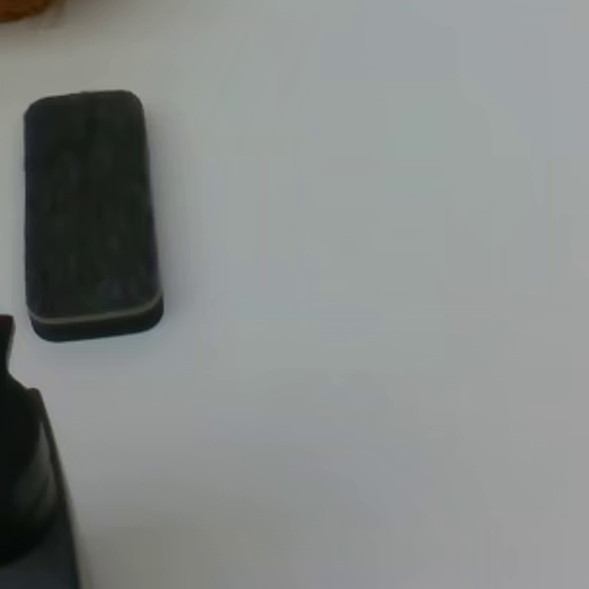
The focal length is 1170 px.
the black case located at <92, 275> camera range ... 16.8 inches
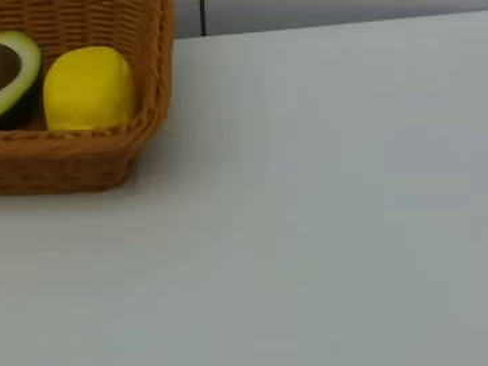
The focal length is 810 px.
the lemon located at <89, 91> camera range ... 19.9 inches
